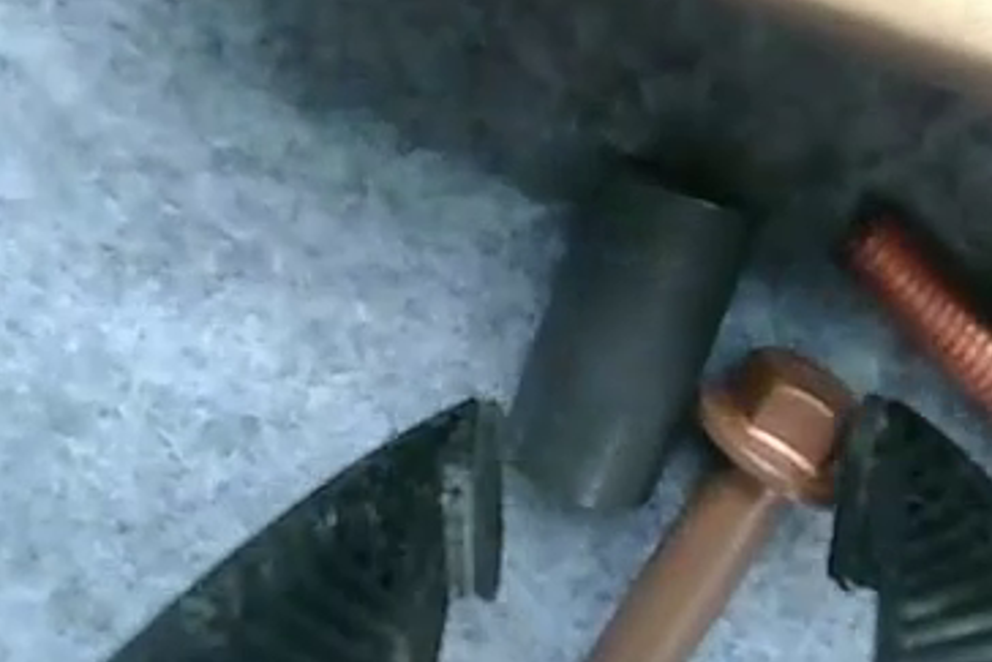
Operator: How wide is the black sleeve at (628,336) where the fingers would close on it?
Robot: 17mm
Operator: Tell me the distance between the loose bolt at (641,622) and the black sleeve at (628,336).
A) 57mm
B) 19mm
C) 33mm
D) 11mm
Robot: C
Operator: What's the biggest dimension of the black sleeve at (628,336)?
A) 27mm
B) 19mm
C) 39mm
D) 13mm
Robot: C
